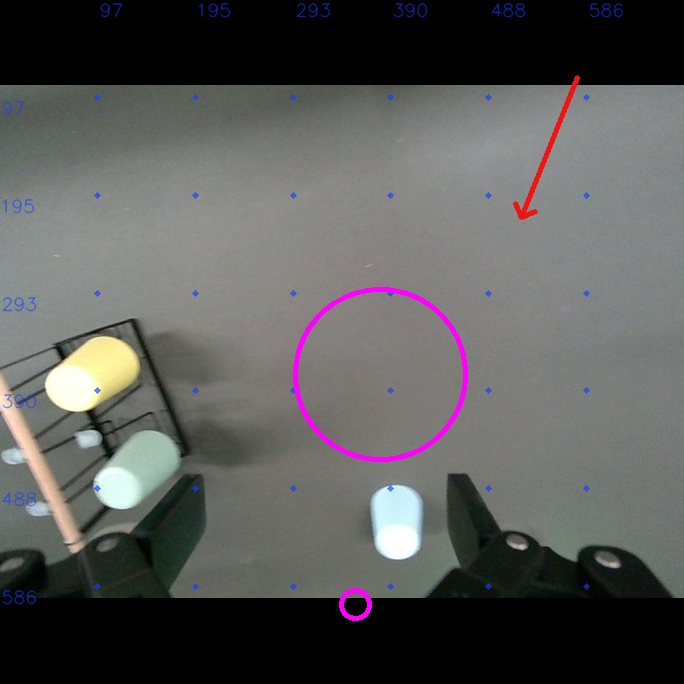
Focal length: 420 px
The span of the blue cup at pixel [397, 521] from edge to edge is seventy-five millimetres.
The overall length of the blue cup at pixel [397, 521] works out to one hundred six millimetres.
